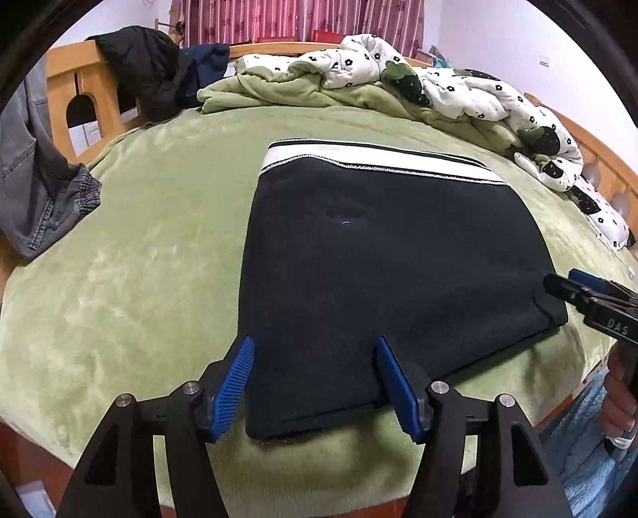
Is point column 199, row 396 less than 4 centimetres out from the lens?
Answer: no
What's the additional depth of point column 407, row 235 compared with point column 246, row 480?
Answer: approx. 8.7 centimetres
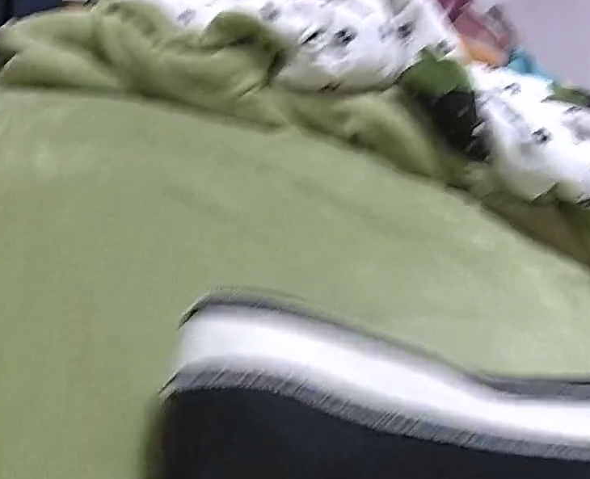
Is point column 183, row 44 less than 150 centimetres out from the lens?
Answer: yes
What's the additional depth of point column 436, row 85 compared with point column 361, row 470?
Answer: approx. 57.4 centimetres
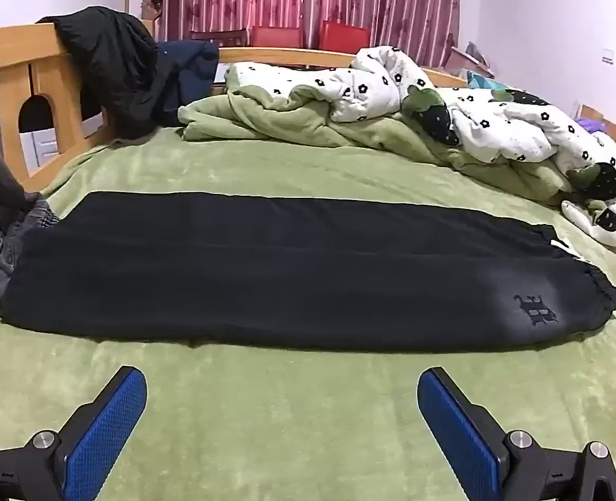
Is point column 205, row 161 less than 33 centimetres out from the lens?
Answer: no
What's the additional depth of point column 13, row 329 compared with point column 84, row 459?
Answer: approx. 19.8 centimetres
